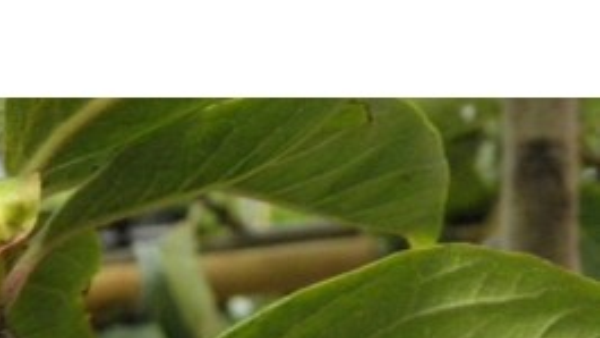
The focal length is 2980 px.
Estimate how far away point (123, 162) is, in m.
0.407
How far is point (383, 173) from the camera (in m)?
0.432
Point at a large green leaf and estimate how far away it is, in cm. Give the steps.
Pixel: (277, 164)
Endpoints: (55, 214), (440, 155)
Span in pixels = √((440 - 55)² + (214 - 155)²) = 389 px
Actual span ≈ 5.4 cm
Depth = focal length · actual span / span in pixels = 2980 · 5.4 / 389 = 41.4 cm
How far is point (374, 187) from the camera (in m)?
0.434
